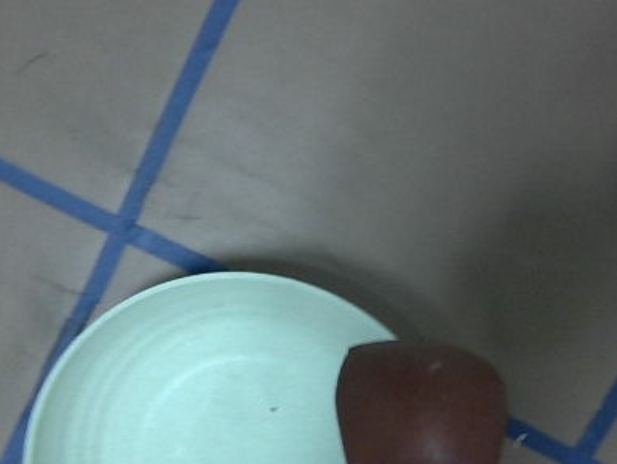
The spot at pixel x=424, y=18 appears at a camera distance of 321 millimeters.
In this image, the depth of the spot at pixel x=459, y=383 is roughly 126 millimeters.
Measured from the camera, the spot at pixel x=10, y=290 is 365 millimeters away.
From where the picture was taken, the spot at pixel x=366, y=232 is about 339 millimeters away.
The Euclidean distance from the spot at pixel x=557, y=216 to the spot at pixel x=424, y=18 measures 107 millimeters.
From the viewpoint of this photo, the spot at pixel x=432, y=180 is 331 millimeters away.
